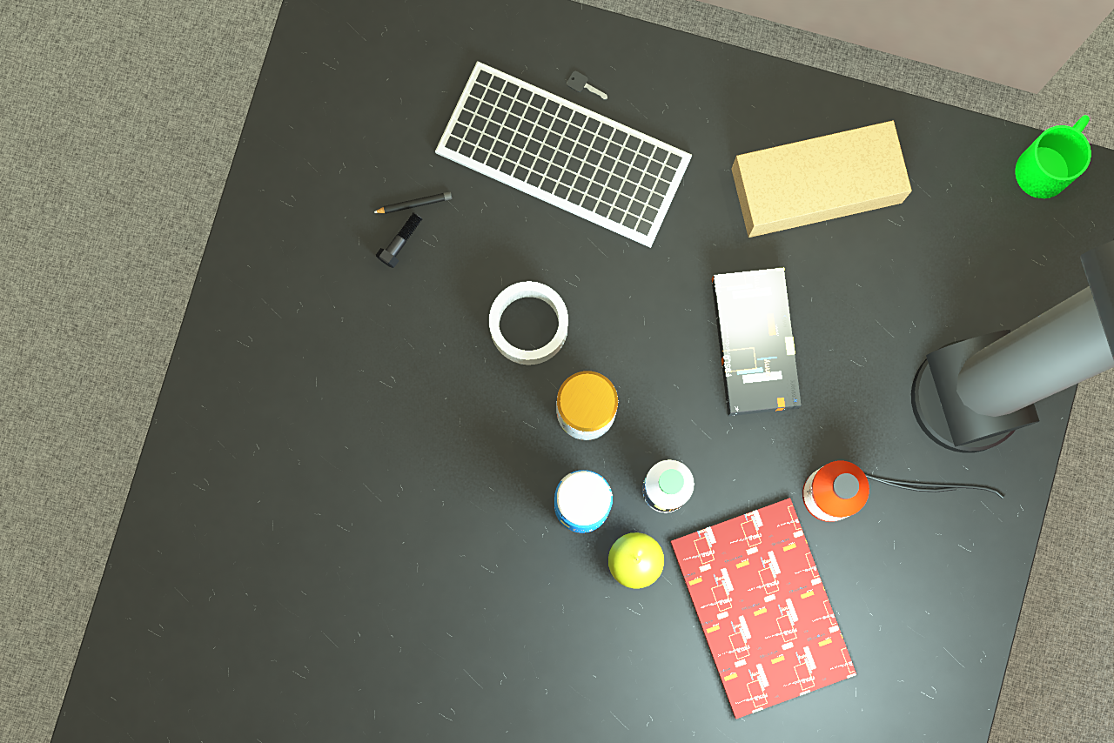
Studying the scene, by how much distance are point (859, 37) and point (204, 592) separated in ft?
5.36

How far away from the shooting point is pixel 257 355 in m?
2.50

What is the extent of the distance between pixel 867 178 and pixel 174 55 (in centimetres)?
151.3

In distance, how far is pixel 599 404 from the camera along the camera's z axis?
7.817 ft

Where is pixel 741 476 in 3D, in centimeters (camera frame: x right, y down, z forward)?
(23.1, 13.2, 248.2)

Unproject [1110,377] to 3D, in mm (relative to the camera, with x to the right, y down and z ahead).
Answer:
(956, 10, 3419)

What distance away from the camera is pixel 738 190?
2.51 metres

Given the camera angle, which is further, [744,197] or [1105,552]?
[1105,552]

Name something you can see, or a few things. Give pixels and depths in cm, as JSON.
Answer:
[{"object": "box", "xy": [821, 178], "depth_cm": 245.9}, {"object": "can", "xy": [587, 404], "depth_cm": 238.3}]

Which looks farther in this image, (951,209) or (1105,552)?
(1105,552)

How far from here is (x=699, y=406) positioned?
2493mm

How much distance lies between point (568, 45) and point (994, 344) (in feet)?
2.29

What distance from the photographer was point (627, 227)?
2.51 meters

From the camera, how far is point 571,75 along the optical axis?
254.6cm

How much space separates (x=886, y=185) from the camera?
2.46m

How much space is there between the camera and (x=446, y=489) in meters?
2.48

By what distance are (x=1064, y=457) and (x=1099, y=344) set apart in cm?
156.7
